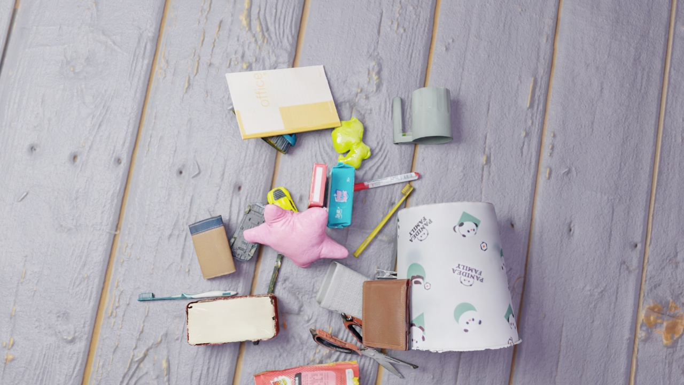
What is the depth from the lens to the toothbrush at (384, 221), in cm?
101.7
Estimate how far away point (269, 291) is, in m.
0.974
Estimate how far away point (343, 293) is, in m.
0.919
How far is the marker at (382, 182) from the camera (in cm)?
102.4
